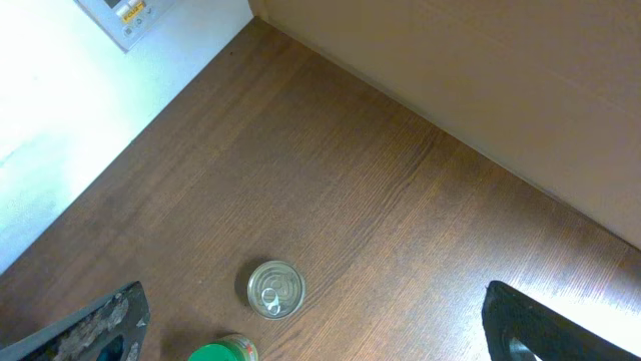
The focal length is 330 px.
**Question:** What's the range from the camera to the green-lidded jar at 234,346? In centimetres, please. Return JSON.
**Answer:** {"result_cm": 38.7}

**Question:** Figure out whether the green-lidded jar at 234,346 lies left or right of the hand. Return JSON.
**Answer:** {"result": "left"}

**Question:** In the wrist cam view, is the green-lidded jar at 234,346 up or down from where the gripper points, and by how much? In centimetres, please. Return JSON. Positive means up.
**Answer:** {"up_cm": -27.1}

